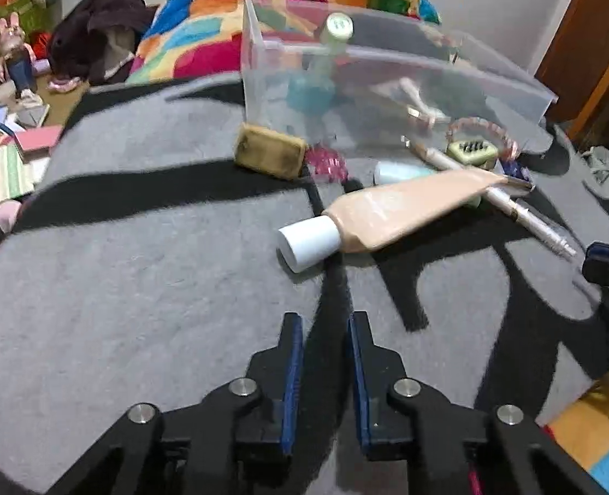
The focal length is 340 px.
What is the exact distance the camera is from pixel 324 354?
13.0 centimetres

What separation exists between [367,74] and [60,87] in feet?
3.074

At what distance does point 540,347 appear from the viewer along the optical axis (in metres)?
0.137

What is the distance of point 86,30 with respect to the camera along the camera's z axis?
1.956ft

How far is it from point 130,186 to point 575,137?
1691mm

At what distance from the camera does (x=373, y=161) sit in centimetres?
22.0

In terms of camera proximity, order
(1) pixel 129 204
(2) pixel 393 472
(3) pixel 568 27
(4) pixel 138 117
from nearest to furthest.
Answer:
(2) pixel 393 472
(1) pixel 129 204
(4) pixel 138 117
(3) pixel 568 27

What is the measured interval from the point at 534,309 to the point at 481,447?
0.418 ft

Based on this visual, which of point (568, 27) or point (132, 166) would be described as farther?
point (568, 27)

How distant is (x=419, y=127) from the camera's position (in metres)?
0.223

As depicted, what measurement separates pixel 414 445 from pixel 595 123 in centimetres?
173.7

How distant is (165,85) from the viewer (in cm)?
26.7

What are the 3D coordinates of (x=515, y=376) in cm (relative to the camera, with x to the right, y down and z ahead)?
(9.8, 6.2, 12.7)

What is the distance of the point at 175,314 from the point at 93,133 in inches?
6.92

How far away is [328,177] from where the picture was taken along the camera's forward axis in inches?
7.87

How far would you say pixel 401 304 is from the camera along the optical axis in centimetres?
14.9

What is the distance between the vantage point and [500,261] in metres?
0.173

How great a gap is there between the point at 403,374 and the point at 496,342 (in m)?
0.084

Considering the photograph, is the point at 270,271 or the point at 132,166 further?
the point at 132,166

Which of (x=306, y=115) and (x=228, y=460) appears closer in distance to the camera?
(x=228, y=460)

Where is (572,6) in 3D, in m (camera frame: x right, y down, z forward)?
(1.757, -1.619, 1.238)

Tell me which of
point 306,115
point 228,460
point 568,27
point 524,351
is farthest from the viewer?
point 568,27

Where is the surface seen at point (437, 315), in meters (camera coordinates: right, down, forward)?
(0.062, 0.032, 0.146)
